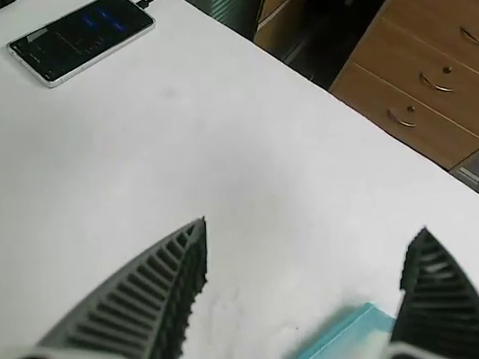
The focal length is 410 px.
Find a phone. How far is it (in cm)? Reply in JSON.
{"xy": [84, 37], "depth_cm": 43.0}
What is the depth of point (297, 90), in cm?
46.8
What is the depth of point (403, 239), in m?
0.425
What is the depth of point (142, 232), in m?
0.368
